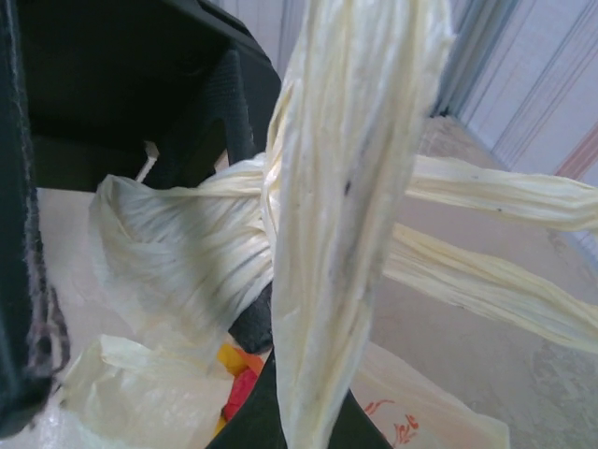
Q: Depth reading at pixel [505, 88]? Use millimeters.
A: 661 millimetres
Q: Depth to pixel [543, 112], please. Use millimeters.
A: 596 millimetres
Q: I'm trying to figure out if pixel [84, 282] or pixel [569, 132] is closer to the camera. Which?
A: Pixel [84, 282]
Q: How far away does pixel [491, 363] sit from the point where this was shot? Use millimeters.
A: 392 millimetres
Q: In this picture, how far from the camera is pixel [387, 303]? Use millimeters.
A: 426 millimetres
